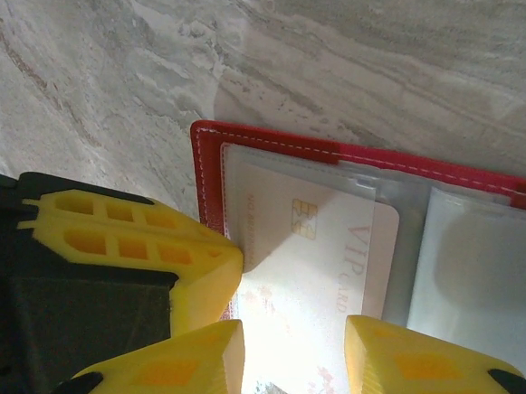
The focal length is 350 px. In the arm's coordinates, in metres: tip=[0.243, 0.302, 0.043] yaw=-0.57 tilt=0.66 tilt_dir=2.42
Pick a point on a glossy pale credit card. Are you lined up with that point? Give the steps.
Glossy pale credit card: pixel (317, 254)
Where the gripper would land if lowered straight down: (333, 297)
Offset right in the picture ≈ -0.006 m
Offset up in the picture ≈ 0.013 m
Picture right, in the arm's axes = (cos(yaw), sin(yaw)) = (cos(-0.57), sin(-0.57)) = (0.842, -0.540)
Picture up, in the arm's axes = (-sin(yaw), cos(yaw)) = (0.540, 0.842)
Move = offset right * picture right + offset up * picture up = -0.006 * (0.842, -0.540) + 0.013 * (0.540, 0.842) = (0.002, 0.014) m
New position = tip + move = (0.243, 0.302) + (0.002, 0.014) = (0.245, 0.316) m
Length of the move = sqrt(0.002^2 + 0.014^2) = 0.014 m
Lined up (within 0.02 m)? 0.014 < 0.02, so yes
